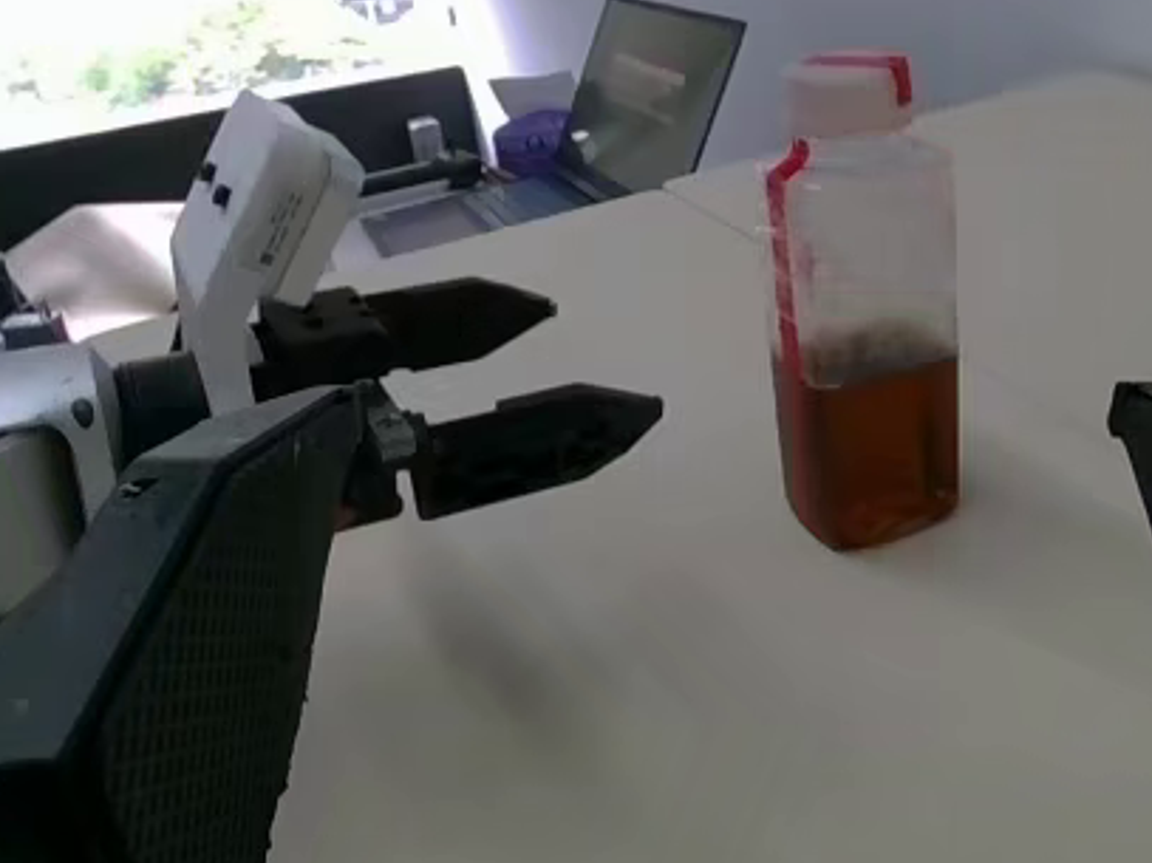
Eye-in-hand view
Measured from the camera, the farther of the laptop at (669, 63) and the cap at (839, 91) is the laptop.
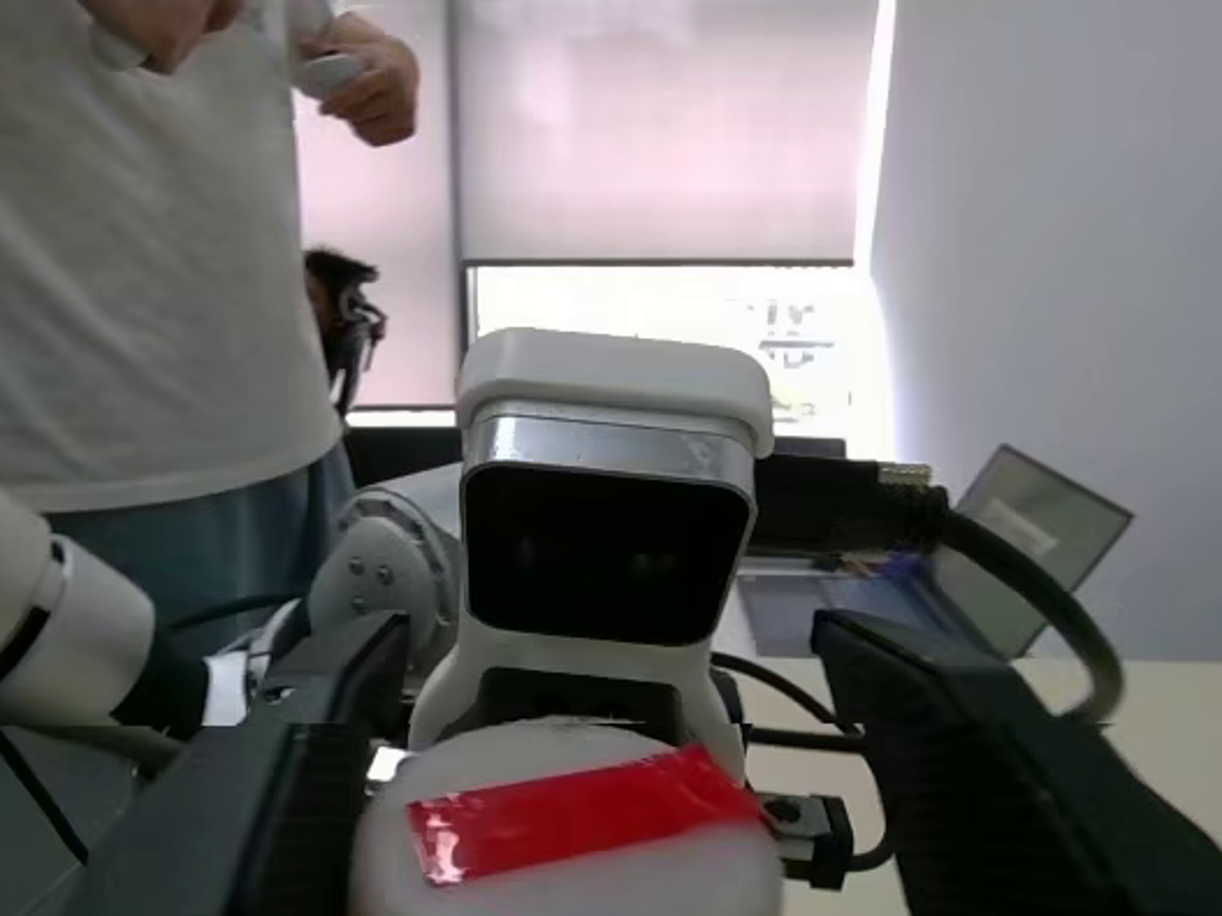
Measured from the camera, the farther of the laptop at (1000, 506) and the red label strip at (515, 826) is the laptop.
